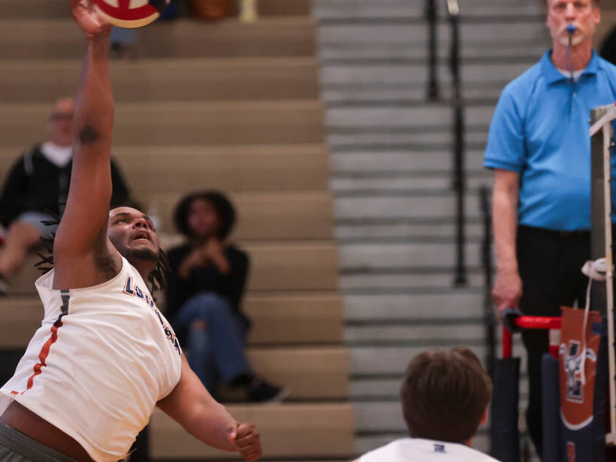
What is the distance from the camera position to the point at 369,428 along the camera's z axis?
13.4m

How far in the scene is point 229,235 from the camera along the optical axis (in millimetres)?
14195

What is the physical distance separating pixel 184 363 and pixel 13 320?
7.17 metres

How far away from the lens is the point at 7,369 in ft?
43.7

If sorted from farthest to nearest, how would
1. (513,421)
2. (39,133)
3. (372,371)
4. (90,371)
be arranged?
1. (39,133)
2. (372,371)
3. (513,421)
4. (90,371)

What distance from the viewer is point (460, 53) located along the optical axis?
17847mm

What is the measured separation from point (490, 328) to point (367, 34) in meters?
6.63

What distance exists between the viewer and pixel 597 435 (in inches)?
302

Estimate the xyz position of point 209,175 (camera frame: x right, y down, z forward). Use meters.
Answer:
(-0.74, -0.42, 16.11)

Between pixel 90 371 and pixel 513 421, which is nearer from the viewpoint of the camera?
pixel 90 371

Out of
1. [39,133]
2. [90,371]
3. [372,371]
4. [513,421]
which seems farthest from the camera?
[39,133]

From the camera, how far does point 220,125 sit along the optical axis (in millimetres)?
16739

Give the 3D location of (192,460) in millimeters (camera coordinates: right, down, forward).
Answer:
(-696, 1390, 12932)

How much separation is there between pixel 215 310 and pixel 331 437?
1.04m

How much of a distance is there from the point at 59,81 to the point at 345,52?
2447 mm

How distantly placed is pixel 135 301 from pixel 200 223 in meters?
7.57

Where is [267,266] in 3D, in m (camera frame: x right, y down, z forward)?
(-0.28, 0.24, 14.81)

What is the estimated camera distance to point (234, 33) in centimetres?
1805

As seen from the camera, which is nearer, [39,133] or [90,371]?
[90,371]

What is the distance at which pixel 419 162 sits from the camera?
16.4 metres

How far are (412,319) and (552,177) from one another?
19.9 ft

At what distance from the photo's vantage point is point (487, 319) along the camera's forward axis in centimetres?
1199

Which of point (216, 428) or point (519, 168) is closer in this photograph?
point (216, 428)
